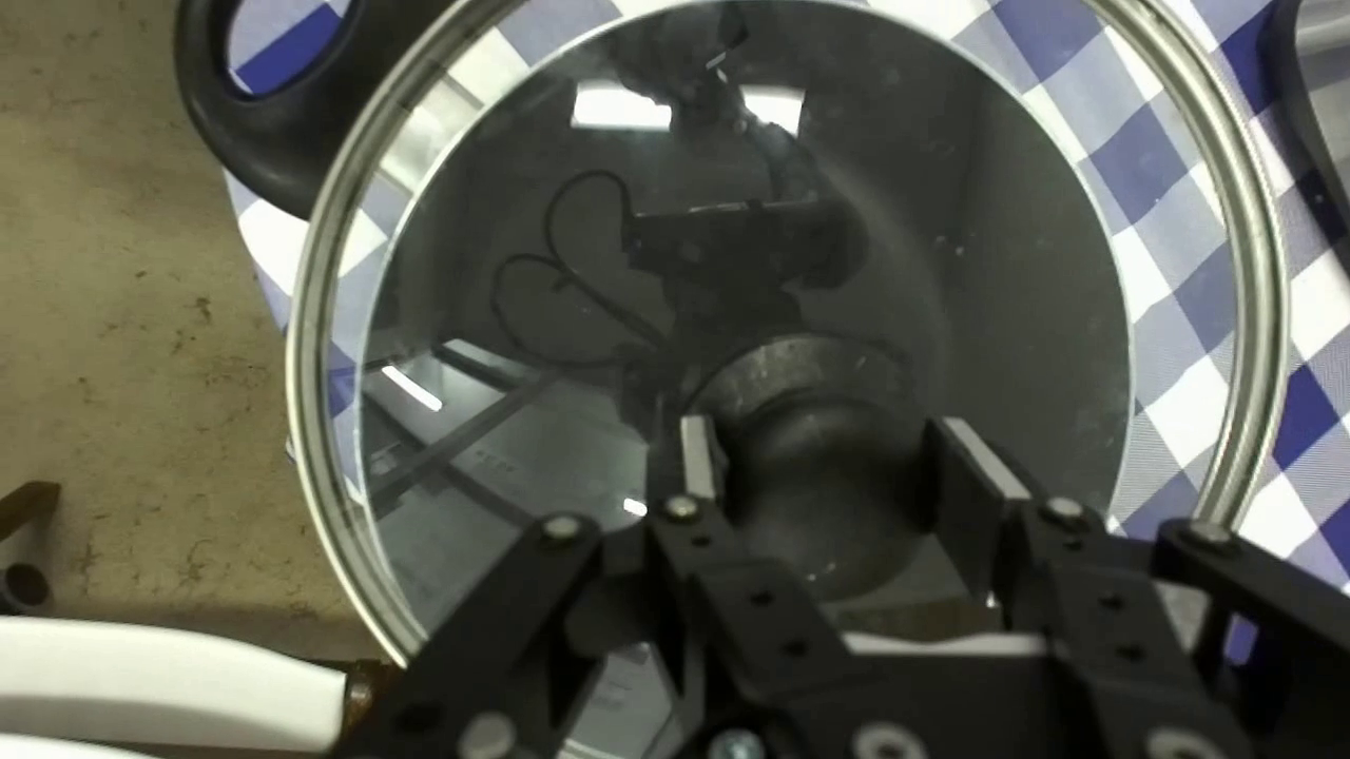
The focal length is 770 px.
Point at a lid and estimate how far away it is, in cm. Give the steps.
Position in the image: (879, 209)
Edge pixels: (291, 340), (1280, 271)
Apparent size = sqrt((1280 - 291)**2 + (340 - 271)**2) = 991 px
Real size ~ 24.0 cm
Distance = focal length * real size / apparent size = 770 * 24.0 / 991 = 18.6 cm
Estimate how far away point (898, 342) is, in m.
0.189
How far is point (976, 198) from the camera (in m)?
0.185
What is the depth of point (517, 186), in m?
0.179
